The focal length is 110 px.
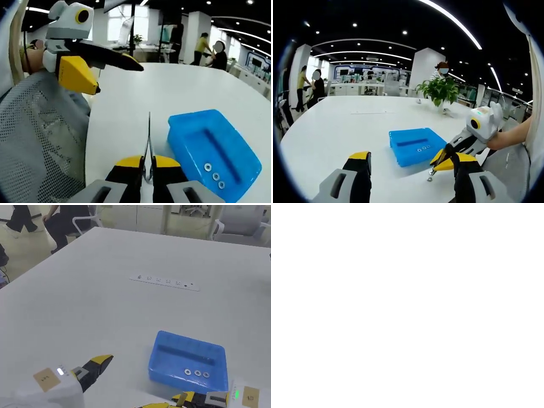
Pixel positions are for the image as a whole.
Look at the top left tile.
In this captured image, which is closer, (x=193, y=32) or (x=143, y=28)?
(x=193, y=32)

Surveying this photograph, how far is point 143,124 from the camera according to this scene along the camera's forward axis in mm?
228

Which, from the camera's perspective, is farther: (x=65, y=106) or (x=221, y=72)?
(x=221, y=72)

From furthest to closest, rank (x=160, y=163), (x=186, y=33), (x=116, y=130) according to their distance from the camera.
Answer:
(x=186, y=33) → (x=116, y=130) → (x=160, y=163)

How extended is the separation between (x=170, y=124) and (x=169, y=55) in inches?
92.49

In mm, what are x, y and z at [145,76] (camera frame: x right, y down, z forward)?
(44, -112, 479)

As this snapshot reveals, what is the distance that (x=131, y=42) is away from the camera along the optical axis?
0.84 m

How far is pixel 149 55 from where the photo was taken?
2.68 metres

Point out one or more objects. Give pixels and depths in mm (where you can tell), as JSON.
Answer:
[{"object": "container", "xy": [227, 141], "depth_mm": 138}, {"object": "thin tweezers", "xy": [149, 133]}]

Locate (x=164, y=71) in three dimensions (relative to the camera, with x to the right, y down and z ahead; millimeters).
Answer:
(157, -164, 556)

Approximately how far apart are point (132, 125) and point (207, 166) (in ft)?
0.56

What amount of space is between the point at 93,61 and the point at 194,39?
4.16 meters

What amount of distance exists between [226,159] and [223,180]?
0.158 ft

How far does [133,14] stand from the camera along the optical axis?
0.70 metres

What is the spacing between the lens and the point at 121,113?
26.1 cm

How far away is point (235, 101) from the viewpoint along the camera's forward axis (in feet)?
1.03

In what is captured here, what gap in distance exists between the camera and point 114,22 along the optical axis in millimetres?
3246

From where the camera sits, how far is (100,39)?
3.52m
